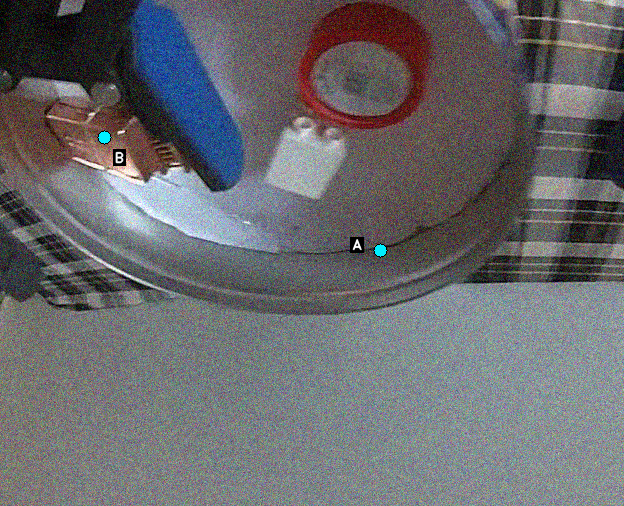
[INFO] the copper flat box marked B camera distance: 21 cm.
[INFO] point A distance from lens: 29 cm.
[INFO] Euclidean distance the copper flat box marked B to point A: 19 cm.
